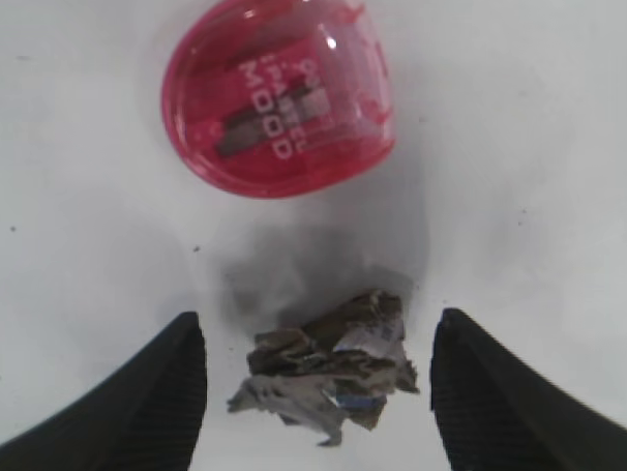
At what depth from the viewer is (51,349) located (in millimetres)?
130

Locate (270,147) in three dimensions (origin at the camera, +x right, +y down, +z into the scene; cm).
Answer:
(-0.8, -1.6, 9.2)

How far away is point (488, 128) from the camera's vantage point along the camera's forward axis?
0.112 meters

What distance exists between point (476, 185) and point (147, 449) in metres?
0.087

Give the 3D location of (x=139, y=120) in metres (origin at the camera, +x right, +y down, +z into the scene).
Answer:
(-0.036, -0.024, 0.104)

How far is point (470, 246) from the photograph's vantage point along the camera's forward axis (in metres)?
0.127

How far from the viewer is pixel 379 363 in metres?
0.114

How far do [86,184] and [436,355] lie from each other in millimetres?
86

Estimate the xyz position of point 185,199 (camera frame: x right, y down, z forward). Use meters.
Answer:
(-0.028, -0.008, 0.114)

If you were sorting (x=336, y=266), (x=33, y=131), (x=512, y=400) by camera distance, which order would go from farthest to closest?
(x=336, y=266)
(x=33, y=131)
(x=512, y=400)

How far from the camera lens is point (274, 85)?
0.288 ft

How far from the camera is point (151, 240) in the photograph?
0.386ft

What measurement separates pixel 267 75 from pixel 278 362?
6.3cm

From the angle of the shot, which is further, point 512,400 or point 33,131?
point 33,131

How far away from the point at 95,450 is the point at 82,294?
0.062m

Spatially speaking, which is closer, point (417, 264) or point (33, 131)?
point (33, 131)

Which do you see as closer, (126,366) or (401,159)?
(126,366)

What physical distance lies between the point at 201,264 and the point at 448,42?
0.074 m

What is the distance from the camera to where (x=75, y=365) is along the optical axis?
13.3cm

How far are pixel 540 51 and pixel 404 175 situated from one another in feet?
0.125

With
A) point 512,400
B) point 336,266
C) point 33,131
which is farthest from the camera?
point 336,266

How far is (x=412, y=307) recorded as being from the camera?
0.440 ft

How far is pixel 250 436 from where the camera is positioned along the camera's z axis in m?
0.151
